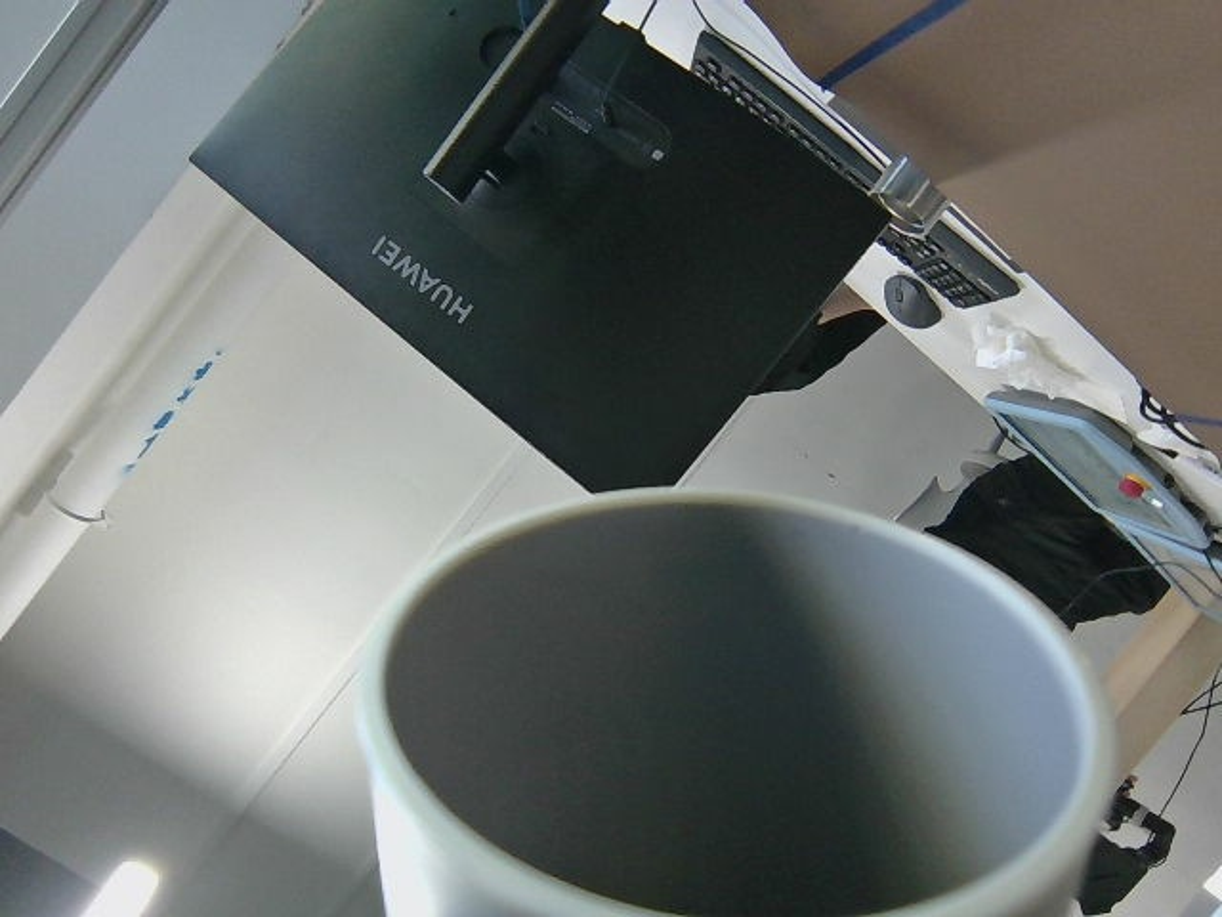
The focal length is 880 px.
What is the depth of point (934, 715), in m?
0.133
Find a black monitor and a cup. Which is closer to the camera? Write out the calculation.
Black monitor: pixel (652, 243), depth ≈ 69.9 cm
Cup: pixel (646, 702), depth ≈ 15.1 cm
Depths: 15.1 < 69.9
Closer: cup
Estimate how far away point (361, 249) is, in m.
0.742
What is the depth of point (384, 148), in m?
0.754
